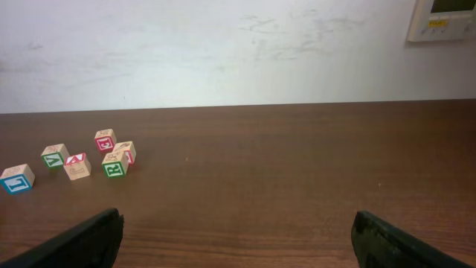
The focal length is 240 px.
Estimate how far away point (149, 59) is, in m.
0.585
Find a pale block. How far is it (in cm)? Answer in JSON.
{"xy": [123, 146], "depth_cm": 42.3}
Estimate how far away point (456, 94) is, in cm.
58.4
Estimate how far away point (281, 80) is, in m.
0.591
